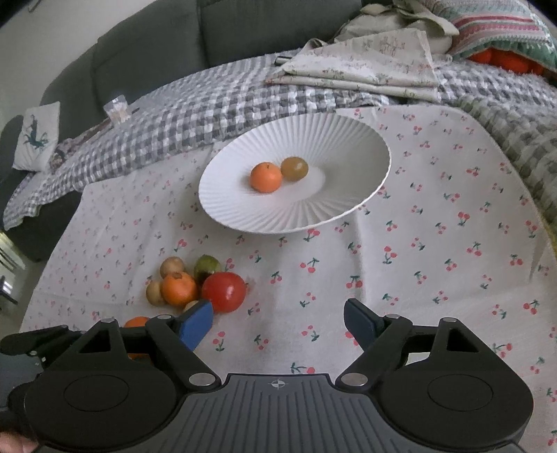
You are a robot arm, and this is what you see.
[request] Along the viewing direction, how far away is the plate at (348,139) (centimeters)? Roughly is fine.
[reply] approximately 29 centimeters
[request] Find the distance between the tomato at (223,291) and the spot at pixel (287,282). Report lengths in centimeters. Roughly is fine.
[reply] approximately 6 centimeters
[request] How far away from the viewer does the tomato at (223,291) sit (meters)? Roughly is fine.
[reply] approximately 0.21 meters
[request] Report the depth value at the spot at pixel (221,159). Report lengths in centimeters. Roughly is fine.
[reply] approximately 32 centimeters
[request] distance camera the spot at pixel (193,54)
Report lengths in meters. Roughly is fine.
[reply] approximately 0.75 meters
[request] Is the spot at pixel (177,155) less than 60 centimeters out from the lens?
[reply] yes
